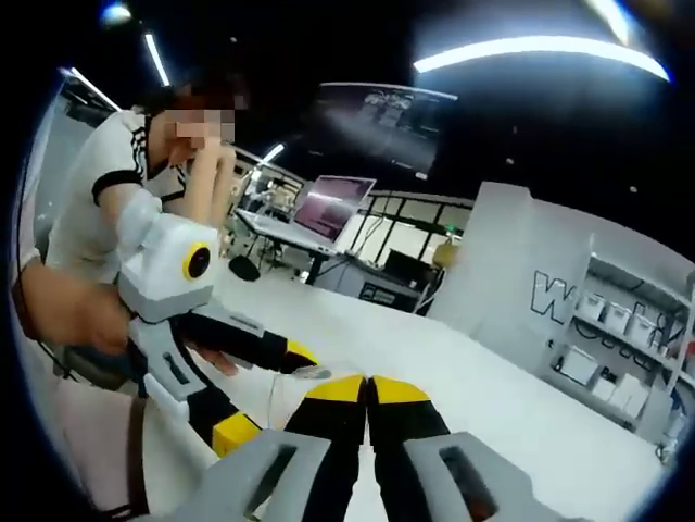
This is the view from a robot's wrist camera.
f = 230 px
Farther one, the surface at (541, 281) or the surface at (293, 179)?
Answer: The surface at (293, 179)
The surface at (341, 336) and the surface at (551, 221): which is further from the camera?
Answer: The surface at (551, 221)
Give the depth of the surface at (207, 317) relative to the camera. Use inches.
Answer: 5.9 inches
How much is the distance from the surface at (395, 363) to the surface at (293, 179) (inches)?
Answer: 228.0 inches
